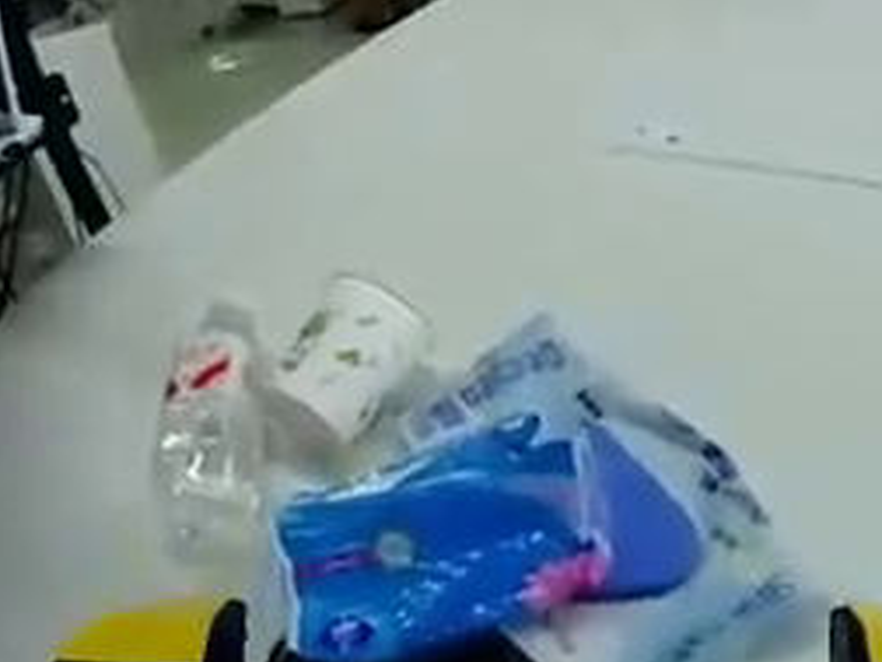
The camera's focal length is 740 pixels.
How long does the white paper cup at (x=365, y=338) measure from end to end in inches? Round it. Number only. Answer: 4
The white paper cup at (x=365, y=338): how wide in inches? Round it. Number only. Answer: 2
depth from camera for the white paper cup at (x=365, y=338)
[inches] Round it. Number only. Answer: 15
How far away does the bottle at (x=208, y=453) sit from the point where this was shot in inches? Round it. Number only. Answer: 14
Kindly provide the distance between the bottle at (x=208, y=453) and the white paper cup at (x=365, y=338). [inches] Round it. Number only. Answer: 4
